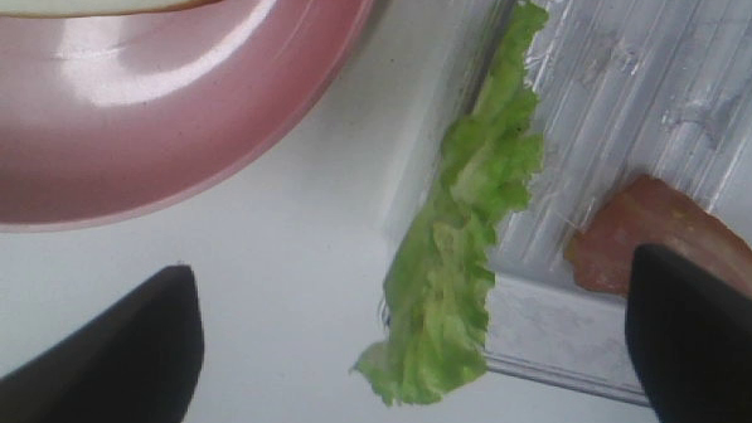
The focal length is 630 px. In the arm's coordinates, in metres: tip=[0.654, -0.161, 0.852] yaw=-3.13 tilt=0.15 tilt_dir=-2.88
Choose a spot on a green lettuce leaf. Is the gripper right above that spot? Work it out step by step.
Green lettuce leaf: at (488, 191)
Where the gripper would land: (352, 131)
Offset right in the image ≈ 0.046 m
Offset up in the image ≈ -0.020 m
Image right, in the arm's axes = (cos(yaw), sin(yaw)) = (cos(-3.13), sin(-3.13)) = (-1.000, -0.012)
Image up, in the arm's axes = (-sin(yaw), cos(yaw)) = (0.012, -1.000)
Move = offset right × image right + offset up × image up = 0.046 × (-1.000, -0.012) + (-0.020) × (0.012, -1.000) = (-0.046, 0.019) m
New position = tip + move = (0.654, -0.161) + (-0.046, 0.019) = (0.608, -0.142) m
Length of the move = √((-0.046)² + 0.019²) = 0.050 m
Lined up (within 0.02 m)? 0.050 ≥ 0.02, so no
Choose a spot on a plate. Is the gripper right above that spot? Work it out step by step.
Plate: at (130, 112)
Where the gripper would land: (352, 131)
Offset right in the image ≈ -0.071 m
Offset up in the image ≈ 0.011 m
Image right, in the arm's axes = (cos(yaw), sin(yaw)) = (cos(-3.13), sin(-3.13)) = (-1.000, -0.012)
Image up, in the arm's axes = (-sin(yaw), cos(yaw)) = (0.012, -1.000)
Move = offset right × image right + offset up × image up = -0.071 × (-1.000, -0.012) + 0.011 × (0.012, -1.000) = (0.071, -0.010) m
New position = tip + move = (0.654, -0.161) + (0.071, -0.010) = (0.725, -0.171) m
Length of the move = √(0.071² + (-0.010)²) = 0.072 m
Lined up (within 0.02 m)? 0.072 ≥ 0.02, so no
